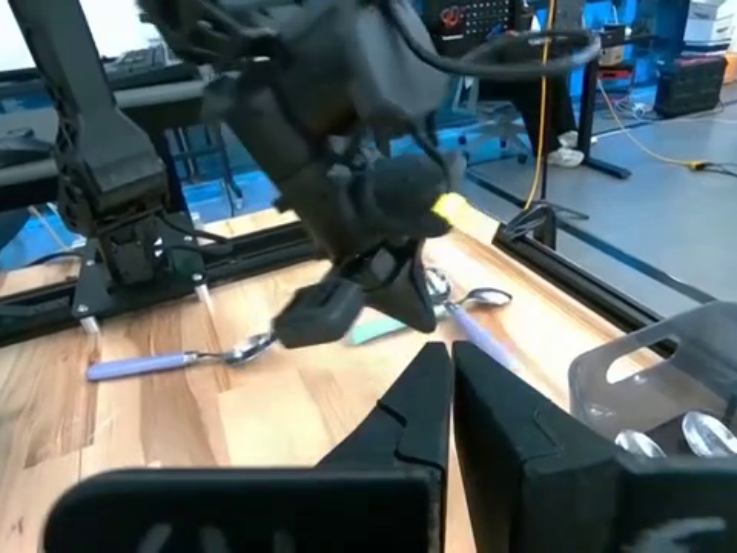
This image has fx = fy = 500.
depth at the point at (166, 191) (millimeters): 491
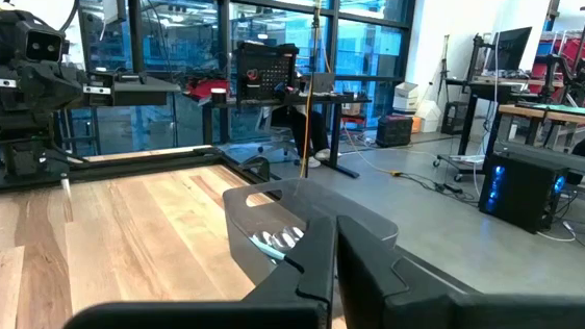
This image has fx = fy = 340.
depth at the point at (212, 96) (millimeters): 2442
